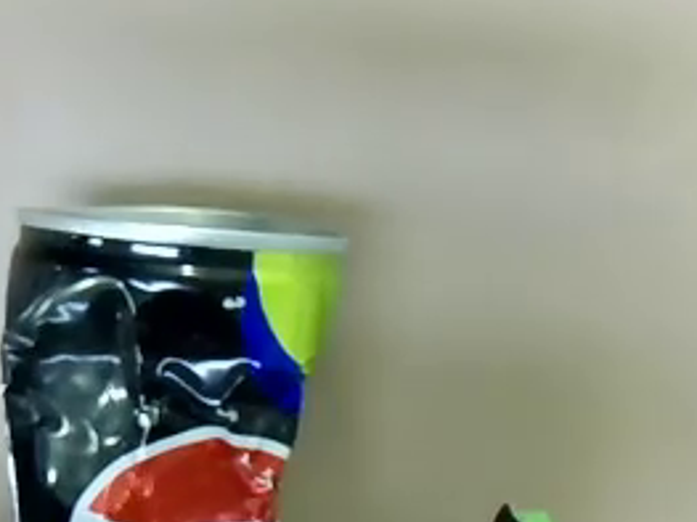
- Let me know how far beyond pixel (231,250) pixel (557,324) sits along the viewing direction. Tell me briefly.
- My estimate is 54 millimetres.
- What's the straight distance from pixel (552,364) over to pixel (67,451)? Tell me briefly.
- I get 95 millimetres.
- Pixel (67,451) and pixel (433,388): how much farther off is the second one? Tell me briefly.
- 51 millimetres behind.
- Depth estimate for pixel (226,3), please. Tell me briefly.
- The depth is 172 millimetres.
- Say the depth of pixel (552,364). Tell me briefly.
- The depth is 184 millimetres.
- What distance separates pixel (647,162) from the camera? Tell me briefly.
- Pixel (647,162) sits about 183 millimetres away.
